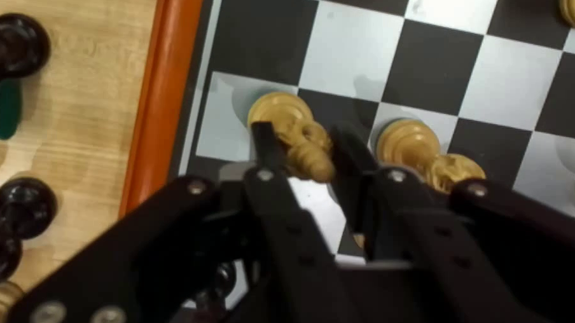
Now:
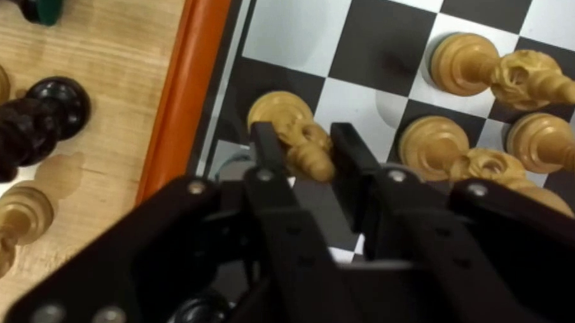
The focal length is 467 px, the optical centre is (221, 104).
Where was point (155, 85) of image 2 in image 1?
[117, 178]
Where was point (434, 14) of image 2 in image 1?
[376, 104]
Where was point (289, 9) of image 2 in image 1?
[238, 109]
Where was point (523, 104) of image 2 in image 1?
hidden
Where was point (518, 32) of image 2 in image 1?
[457, 114]
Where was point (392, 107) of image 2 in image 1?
hidden
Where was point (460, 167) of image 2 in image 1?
hidden
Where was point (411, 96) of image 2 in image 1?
hidden
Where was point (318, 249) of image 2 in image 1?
on the gripper
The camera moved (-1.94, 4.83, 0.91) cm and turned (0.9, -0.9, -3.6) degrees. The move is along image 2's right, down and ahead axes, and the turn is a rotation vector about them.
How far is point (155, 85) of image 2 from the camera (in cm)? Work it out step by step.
Match in image 1: (117, 178)
Lens distortion: small
With the camera's turn undone = (117, 178) rotated by (-0.9, 0.9, 3.6) degrees = (120, 179)
Parallax in y = 179 − 85 = 94 px
Pixels from centre = 179 − 104 = 75 px
Depth = (focal length × move down − pixels from centre × move ahead) / parallax = (467 × 4.83 − 75 × 0.91) / 94 = (2255.61 − 68.25) / 94 = 2187.36 / 94 = 23.3 cm
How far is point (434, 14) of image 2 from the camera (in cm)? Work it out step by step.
Match in image 1: (376, 104)
Lens distortion: small
With the camera's turn undone = (376, 104) rotated by (-0.9, 0.9, 3.6) degrees = (384, 121)
Parallax in y = 121 − 14 = 107 px
Pixels from centre = 121 − 104 = 17 px
Depth = (focal length × move down − pixels from centre × move ahead) / parallax = (467 × 4.83 − 17 × 0.91) / 107 = (2255.61 − 15.47) / 107 = 2240.14 / 107 = 20.9 cm
